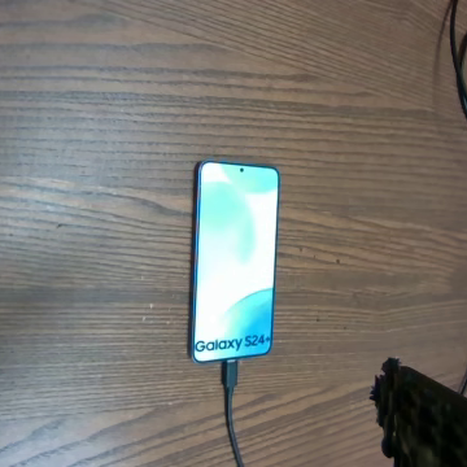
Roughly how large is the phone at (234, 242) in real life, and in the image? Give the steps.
Real size: about 15.6 cm
Opposite edges: (230, 358), (238, 164)
Apparent size = sqrt((238 - 230)^2 + (358 - 164)^2) = 194 px
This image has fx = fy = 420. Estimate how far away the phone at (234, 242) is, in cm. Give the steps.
Distance from the camera = focal length * real size / apparent size = 420 * 15.6 / 194 = 33.8 cm
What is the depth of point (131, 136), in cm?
30.5
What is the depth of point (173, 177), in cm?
32.0
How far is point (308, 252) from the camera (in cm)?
38.1
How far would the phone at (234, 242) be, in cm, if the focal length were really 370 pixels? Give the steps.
Distance from the camera = focal length * real size / apparent size = 370 * 15.6 / 194 = 29.8 cm
